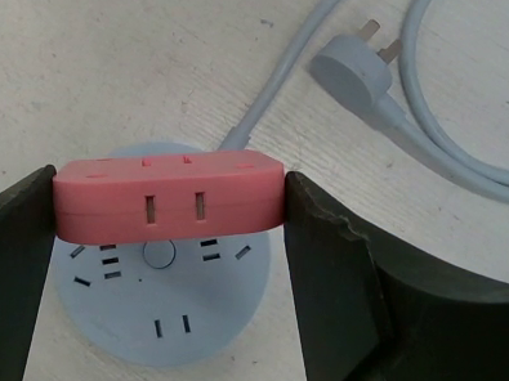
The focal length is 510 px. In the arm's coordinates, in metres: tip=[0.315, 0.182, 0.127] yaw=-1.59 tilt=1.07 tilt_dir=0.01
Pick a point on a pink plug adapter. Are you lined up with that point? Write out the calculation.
Pink plug adapter: at (168, 195)
Going straight down, the gripper lands at: (170, 183)
Error right in the image ≈ 0.002 m
Error up in the image ≈ -0.004 m
Image right, in the arm's axes = (cos(yaw), sin(yaw)) = (cos(-1.59), sin(-1.59)) = (-0.019, -1.000)
Image up, in the arm's axes = (-sin(yaw), cos(yaw)) = (1.000, -0.019)
Move = error right × image right + error up × image up = 0.002 × (-0.019, -1.000) + (-0.004) × (1.000, -0.019) = (-0.004, -0.002) m
Target = tip + move = (0.315, 0.182) + (-0.004, -0.002) = (0.311, 0.180) m
Length of the move = √((-0.004)² + (-0.002)²) = 0.004 m
Lined up (within 0.02 m)? 0.004 < 0.02, so yes
